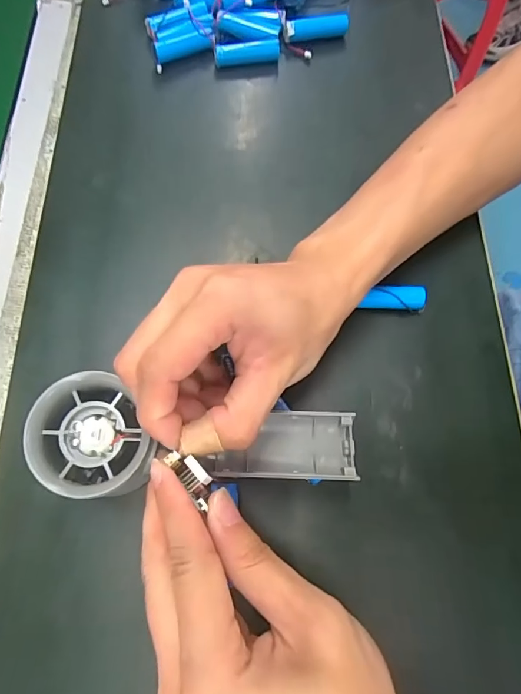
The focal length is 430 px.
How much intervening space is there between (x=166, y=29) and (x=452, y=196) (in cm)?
25.3

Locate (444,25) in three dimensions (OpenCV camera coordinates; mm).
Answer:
(511, -900, 1253)

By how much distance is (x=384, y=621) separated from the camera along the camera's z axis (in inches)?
11.41

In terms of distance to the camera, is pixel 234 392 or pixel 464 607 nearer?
pixel 234 392

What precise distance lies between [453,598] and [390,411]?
13.8 centimetres

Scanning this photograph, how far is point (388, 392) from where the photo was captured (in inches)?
10.47

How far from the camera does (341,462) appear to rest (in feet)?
0.749

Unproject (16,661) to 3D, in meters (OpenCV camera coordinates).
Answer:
(-0.123, 0.158, 0.209)

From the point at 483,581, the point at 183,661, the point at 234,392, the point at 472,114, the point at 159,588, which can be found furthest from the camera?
the point at 483,581

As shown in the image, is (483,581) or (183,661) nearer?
(183,661)

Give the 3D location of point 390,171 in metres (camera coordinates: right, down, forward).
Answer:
(0.076, -0.104, 0.263)

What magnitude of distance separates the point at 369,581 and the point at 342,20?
0.427m

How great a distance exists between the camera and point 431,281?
288 mm

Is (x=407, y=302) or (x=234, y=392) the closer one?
(x=234, y=392)

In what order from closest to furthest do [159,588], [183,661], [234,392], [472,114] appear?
[183,661], [159,588], [234,392], [472,114]

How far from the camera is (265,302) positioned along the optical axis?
0.184m

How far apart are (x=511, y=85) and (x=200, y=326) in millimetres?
245

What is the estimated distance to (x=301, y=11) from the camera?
0.353 m

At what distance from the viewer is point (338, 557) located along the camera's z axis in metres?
0.319

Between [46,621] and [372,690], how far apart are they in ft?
0.538

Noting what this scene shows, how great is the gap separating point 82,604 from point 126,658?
35mm

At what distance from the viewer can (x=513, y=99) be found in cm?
26.5

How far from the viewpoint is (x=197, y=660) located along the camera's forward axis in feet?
0.457
